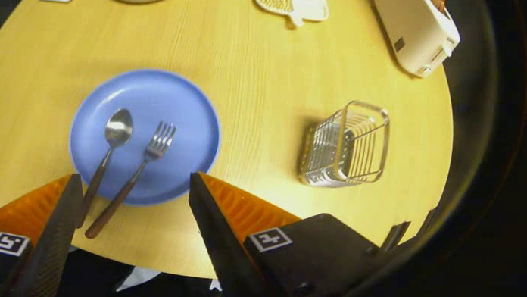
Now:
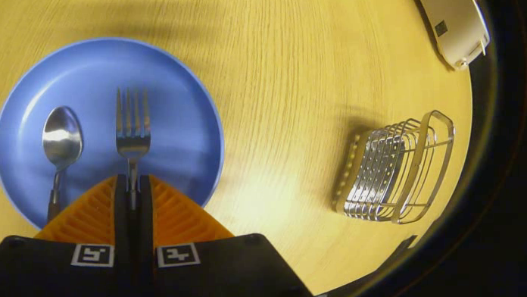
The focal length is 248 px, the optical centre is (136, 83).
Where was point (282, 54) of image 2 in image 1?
[254, 78]
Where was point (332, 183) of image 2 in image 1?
[296, 163]
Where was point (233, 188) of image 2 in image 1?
[223, 161]
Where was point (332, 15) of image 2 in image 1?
[294, 47]
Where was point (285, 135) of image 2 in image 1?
[256, 128]
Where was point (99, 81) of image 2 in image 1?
[136, 96]
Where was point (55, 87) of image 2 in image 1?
[112, 100]
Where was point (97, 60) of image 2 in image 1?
[134, 83]
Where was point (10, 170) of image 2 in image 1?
[73, 154]
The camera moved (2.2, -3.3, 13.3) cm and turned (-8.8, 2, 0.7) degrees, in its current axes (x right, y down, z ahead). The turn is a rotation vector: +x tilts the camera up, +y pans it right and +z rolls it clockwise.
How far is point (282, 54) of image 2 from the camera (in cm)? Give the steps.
Same point in image 1: (254, 78)
Lens distortion: too large to triangulate
Estimated depth: about 21.4 cm
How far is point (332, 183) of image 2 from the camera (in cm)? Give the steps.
Same point in image 1: (296, 163)
Lens distortion: too large to triangulate
Estimated depth: about 15.6 cm
